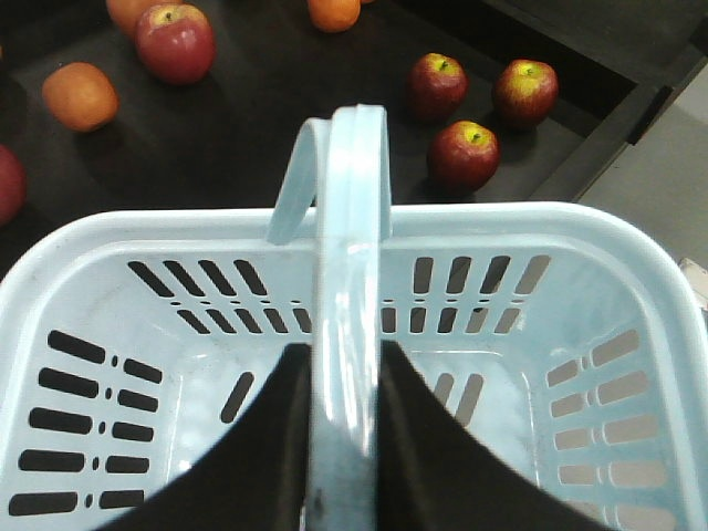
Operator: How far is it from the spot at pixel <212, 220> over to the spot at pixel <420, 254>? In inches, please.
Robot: approx 3.6 in
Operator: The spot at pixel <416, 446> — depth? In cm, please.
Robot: Approximately 7.8 cm.
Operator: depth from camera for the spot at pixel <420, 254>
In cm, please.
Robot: Maybe 24.0 cm.
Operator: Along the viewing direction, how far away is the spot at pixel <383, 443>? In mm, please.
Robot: Approximately 92 mm.
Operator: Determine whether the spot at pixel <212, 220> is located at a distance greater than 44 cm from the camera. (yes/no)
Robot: no
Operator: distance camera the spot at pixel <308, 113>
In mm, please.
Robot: It's about 691 mm away.
